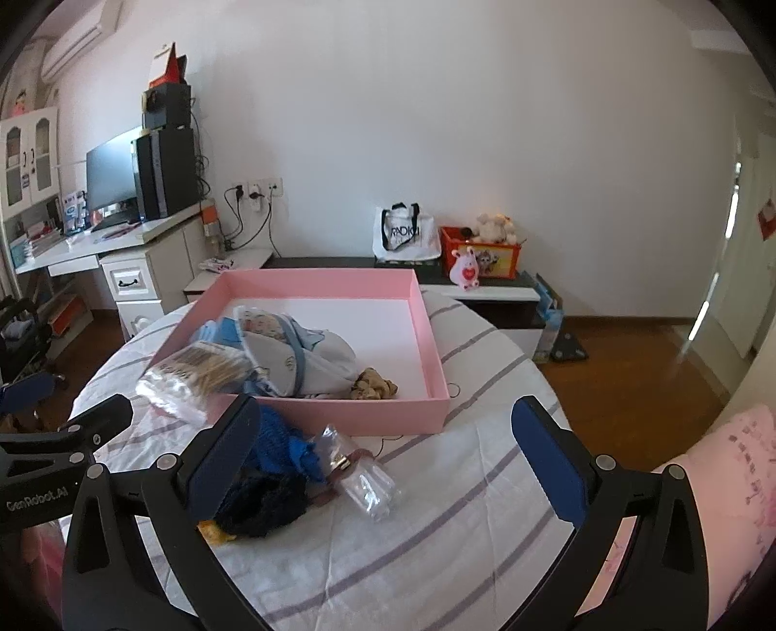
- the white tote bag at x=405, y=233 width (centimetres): 27.8
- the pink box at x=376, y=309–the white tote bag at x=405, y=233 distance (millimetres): 879
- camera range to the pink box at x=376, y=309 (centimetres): 40.3
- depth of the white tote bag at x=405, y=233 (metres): 1.213
